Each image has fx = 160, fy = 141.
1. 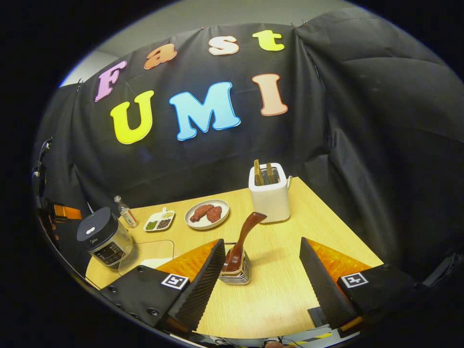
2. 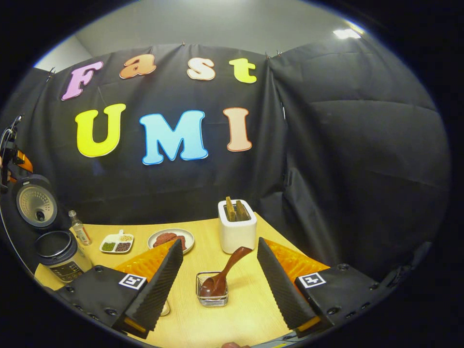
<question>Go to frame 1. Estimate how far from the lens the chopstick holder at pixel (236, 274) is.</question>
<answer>~26.1cm</answer>
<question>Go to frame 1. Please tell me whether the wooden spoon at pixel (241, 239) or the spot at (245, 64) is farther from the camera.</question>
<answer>the spot at (245, 64)</answer>
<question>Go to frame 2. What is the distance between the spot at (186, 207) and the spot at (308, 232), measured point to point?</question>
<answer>~76.3cm</answer>
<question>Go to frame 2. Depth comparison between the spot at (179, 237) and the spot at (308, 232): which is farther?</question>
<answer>the spot at (308, 232)</answer>
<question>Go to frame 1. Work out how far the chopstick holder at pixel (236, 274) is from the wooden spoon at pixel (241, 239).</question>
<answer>~9.0cm</answer>
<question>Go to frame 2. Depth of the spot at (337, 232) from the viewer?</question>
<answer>~68.7cm</answer>
